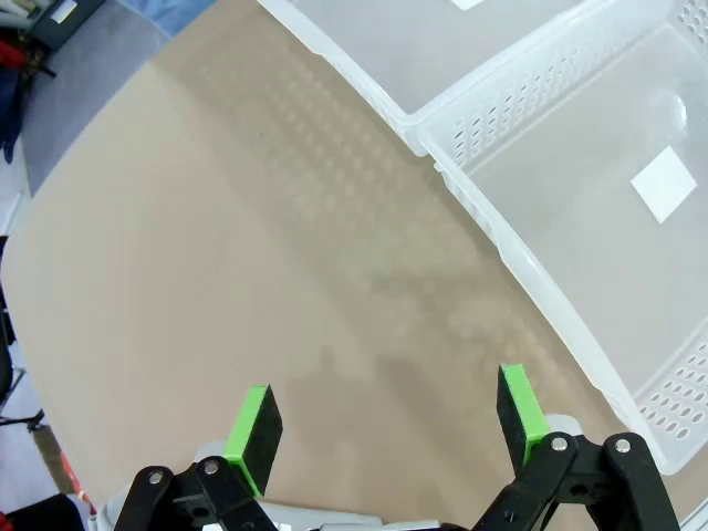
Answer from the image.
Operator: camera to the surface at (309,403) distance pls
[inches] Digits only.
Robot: 10.0
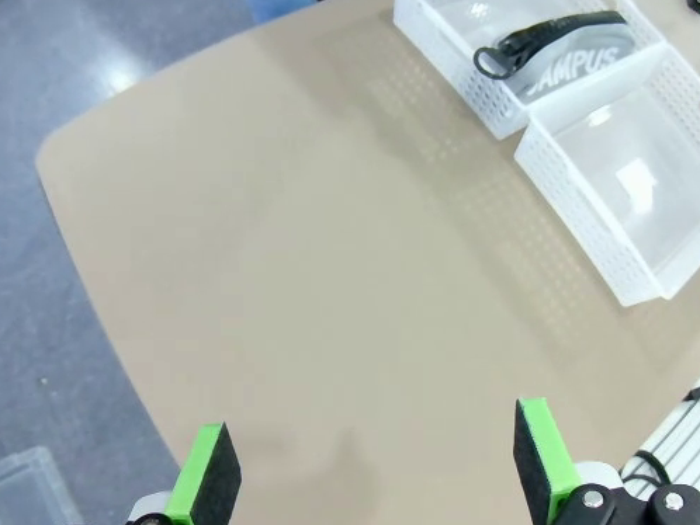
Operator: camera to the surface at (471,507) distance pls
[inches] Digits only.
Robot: 15.4
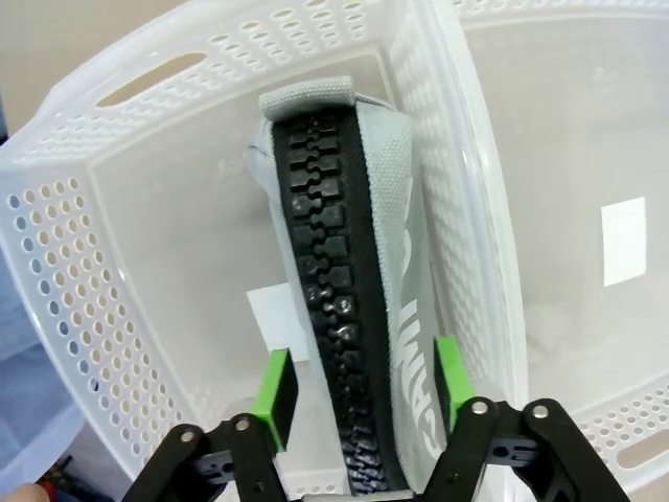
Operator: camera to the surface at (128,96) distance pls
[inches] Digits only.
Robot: 5.3
